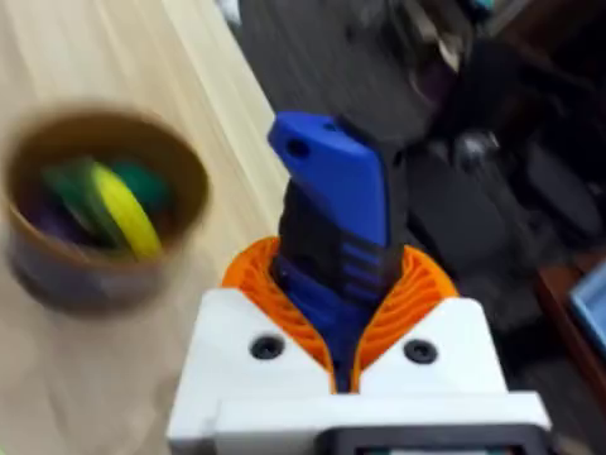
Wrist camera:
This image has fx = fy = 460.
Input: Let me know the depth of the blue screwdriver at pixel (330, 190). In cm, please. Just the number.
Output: 15.8
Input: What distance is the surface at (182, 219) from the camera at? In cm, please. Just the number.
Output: 39.3
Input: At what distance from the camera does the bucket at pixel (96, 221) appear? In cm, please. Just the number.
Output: 34.1
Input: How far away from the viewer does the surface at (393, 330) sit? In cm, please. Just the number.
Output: 14.1
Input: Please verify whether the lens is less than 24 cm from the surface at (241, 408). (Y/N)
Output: Y
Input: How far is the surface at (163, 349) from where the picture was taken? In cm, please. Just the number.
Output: 38.8
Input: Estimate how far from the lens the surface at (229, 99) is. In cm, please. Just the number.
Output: 58.2
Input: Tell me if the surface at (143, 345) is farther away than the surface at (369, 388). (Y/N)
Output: Y
